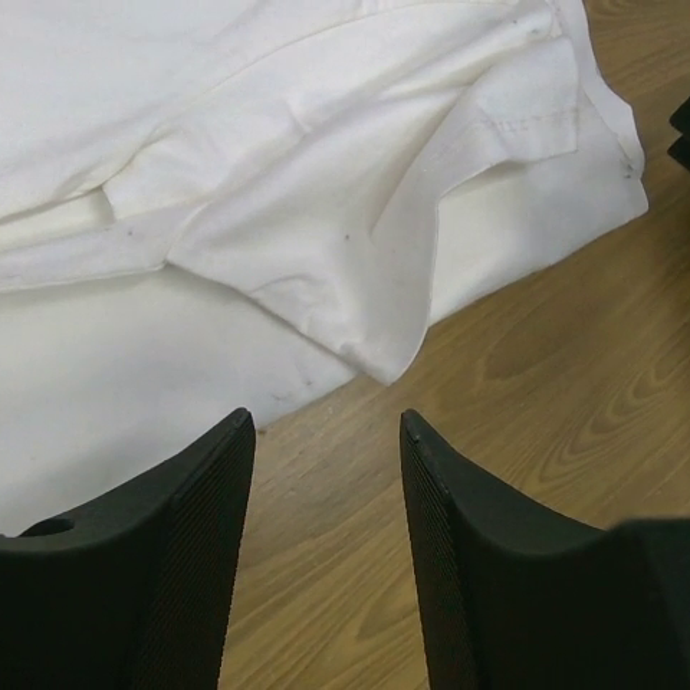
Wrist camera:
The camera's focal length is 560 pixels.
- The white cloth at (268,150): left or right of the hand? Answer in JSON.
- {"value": "left"}
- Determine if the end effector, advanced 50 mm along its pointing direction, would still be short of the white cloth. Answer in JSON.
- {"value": true}
